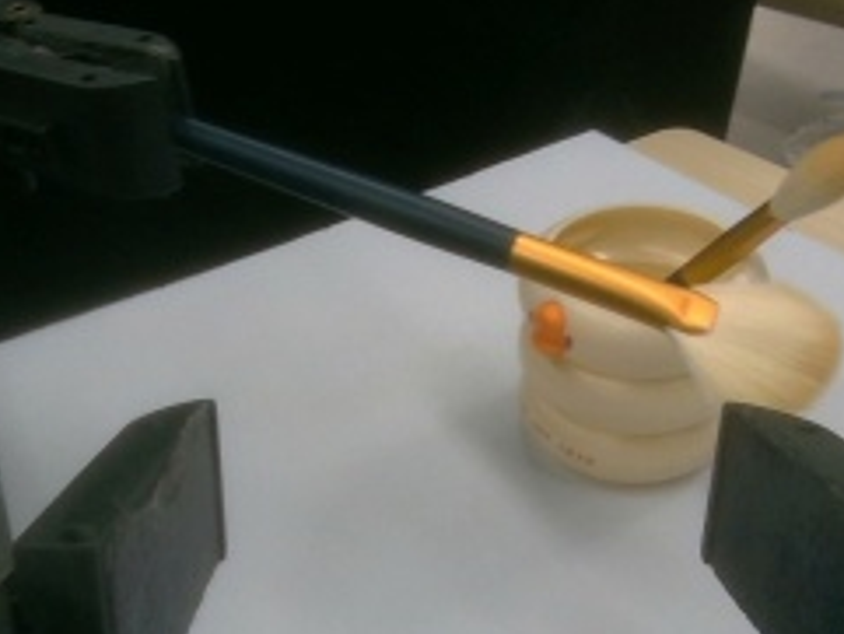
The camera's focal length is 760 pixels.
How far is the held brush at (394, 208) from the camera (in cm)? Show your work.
Real size ≈ 10.3 cm
Opposite edges: (178, 131), (713, 322)
Size in the image = sqrt((713 - 178)^2 + (322 - 131)^2) = 568 px
Distance from the camera = focal length * real size / size in the image = 760 * 10.3 / 568 = 13.8 cm
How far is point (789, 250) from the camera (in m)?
0.477
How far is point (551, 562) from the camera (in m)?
0.326
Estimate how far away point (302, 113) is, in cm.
113.5
